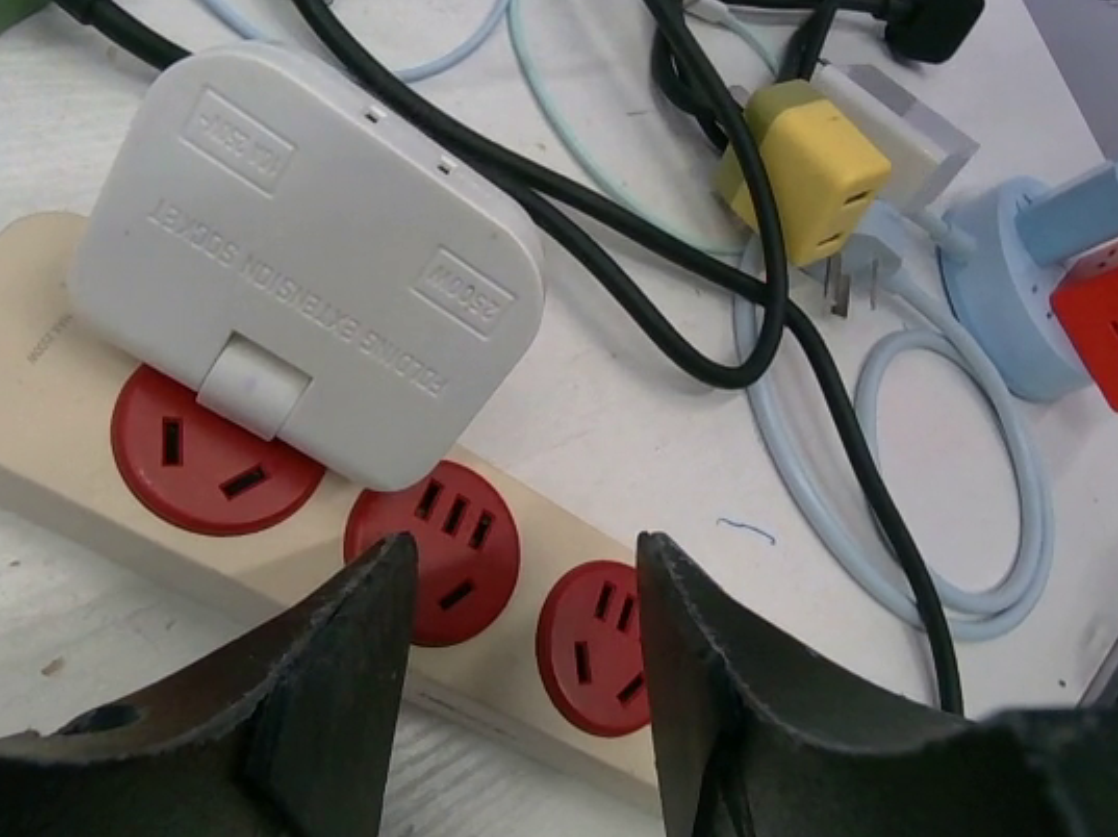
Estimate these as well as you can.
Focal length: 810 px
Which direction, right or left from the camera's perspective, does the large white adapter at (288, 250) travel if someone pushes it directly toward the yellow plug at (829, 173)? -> right
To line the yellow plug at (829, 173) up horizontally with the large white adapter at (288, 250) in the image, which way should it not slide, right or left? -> right
